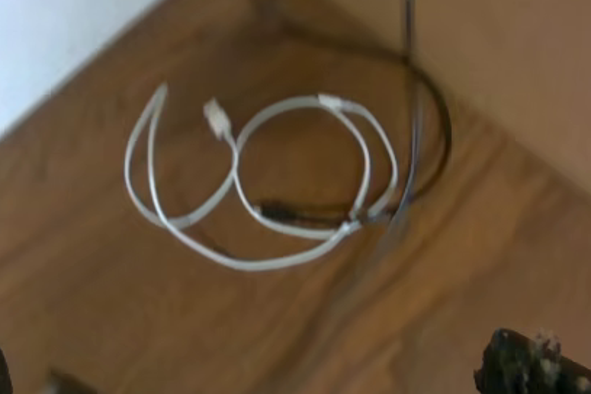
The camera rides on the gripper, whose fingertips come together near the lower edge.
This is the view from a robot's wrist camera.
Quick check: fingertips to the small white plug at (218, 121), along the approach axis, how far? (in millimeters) 299
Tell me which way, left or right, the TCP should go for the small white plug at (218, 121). left
